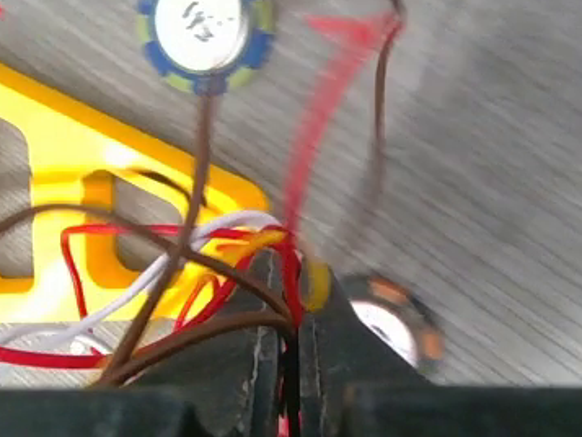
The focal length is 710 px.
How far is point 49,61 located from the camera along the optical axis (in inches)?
8.43

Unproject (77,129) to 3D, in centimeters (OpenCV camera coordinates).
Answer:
(-6.0, -2.5, 19.9)

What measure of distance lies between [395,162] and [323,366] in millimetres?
104

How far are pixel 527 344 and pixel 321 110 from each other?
82mm

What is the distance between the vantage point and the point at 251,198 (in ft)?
0.638

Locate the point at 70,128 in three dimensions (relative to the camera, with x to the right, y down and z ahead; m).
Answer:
(-0.062, -0.026, 0.199)

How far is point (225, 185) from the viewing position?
0.640 ft

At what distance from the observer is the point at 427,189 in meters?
0.182

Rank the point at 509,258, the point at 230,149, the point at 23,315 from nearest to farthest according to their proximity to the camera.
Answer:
the point at 509,258
the point at 230,149
the point at 23,315

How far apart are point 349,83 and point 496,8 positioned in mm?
41

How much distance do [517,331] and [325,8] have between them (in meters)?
0.098

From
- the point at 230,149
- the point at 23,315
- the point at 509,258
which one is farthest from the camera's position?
the point at 23,315

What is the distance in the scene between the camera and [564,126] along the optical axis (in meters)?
0.166

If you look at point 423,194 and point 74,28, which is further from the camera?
point 74,28

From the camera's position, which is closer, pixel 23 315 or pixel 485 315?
pixel 485 315

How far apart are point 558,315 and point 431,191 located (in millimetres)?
45

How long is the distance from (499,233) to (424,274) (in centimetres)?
2.3

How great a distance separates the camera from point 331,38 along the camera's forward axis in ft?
0.591

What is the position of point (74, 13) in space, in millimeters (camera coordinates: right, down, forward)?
(-64, -60, 206)

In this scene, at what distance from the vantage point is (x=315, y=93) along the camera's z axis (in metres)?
0.186

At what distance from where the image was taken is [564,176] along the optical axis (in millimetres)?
169

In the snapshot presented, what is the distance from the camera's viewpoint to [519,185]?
173 millimetres

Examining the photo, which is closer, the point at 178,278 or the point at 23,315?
the point at 178,278
